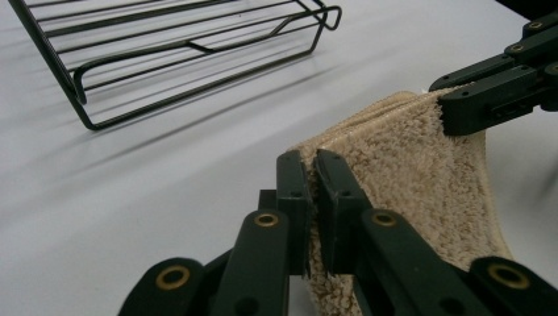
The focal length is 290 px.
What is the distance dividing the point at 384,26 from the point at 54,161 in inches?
13.59

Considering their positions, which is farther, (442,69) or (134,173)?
(442,69)

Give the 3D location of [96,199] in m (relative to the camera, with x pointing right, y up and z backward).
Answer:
(-0.101, -0.023, -0.156)

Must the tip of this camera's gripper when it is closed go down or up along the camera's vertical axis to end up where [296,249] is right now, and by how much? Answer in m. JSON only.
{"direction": "down", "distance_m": 0.017}

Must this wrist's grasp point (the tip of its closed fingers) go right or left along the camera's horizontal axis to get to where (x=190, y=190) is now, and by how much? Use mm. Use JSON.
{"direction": "left", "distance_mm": 63}

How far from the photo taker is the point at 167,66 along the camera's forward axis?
0.738 feet

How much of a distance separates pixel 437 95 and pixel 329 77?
0.135m

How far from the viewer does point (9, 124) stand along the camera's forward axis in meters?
0.171

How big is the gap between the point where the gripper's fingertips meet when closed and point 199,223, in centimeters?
7.7

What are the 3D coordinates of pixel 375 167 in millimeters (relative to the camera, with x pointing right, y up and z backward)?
(40, -4, -118)

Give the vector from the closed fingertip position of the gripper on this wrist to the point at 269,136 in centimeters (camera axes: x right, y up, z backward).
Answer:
(-1.7, 2.3, -9.2)

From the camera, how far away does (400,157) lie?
0.123 metres

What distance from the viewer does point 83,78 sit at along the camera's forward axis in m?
0.202

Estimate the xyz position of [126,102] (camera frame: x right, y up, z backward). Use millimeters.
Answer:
(-106, 39, -198)

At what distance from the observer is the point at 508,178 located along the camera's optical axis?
0.228m

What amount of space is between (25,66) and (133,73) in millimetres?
69

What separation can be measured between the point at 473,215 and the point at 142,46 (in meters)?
0.258

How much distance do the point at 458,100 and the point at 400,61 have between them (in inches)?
7.31

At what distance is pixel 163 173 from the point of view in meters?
0.173

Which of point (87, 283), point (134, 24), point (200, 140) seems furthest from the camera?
point (134, 24)

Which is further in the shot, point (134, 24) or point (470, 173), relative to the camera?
point (134, 24)

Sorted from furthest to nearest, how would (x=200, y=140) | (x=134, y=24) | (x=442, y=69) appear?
1. (x=442, y=69)
2. (x=134, y=24)
3. (x=200, y=140)

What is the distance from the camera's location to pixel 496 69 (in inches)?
5.63

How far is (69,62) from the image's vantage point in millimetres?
208

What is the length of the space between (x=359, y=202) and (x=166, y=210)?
0.123 m

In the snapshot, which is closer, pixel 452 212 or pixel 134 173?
pixel 452 212

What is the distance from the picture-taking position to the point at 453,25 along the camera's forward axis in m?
0.376
